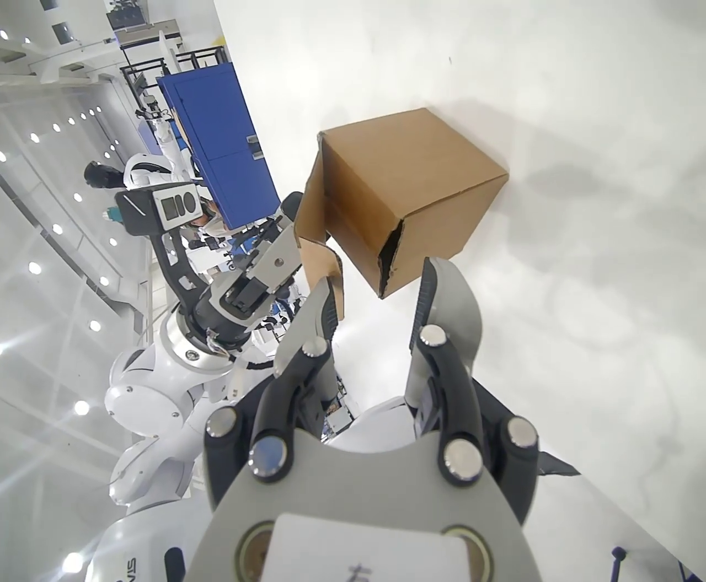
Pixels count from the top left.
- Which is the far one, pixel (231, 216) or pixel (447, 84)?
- pixel (231, 216)
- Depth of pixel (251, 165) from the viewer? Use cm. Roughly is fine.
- 112 cm
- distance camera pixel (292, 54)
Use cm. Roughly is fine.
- 29 cm
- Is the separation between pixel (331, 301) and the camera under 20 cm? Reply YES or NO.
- YES
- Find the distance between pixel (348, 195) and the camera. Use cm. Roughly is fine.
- 14 cm
